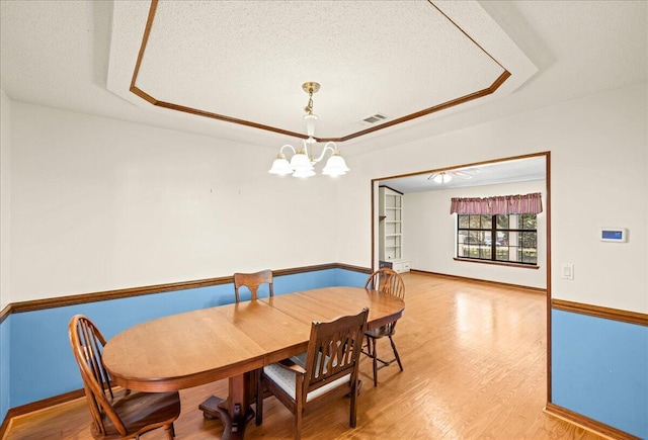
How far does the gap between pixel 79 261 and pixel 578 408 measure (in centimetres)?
404

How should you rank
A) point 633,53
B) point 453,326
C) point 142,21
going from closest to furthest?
point 142,21 < point 633,53 < point 453,326

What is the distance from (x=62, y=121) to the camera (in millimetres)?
2365

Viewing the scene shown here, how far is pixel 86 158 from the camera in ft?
8.08

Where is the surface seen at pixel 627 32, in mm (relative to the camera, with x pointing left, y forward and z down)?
(-1445, 1396, -893)

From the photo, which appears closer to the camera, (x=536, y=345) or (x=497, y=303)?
(x=536, y=345)

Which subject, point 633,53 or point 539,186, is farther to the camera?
point 539,186

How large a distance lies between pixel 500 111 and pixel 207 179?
2.81 meters

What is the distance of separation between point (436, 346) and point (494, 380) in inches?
30.9

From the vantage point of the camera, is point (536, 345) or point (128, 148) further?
point (536, 345)

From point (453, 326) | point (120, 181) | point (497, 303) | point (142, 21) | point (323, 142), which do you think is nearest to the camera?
point (142, 21)

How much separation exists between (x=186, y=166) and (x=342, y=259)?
7.74 feet

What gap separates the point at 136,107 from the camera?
232 cm

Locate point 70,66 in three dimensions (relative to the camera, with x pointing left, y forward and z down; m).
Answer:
(1.48, 1.71, -0.90)

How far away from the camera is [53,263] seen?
233 cm

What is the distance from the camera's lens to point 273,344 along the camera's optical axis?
1701 mm

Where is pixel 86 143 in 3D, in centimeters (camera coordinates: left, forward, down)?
(200, 246, -65)

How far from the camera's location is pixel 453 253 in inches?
293

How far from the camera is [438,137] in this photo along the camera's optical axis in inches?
120

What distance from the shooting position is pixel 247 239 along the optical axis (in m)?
3.40

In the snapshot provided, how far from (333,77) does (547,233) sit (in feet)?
6.73

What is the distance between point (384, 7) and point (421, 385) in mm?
2800

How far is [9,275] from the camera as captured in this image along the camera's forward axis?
2168 mm
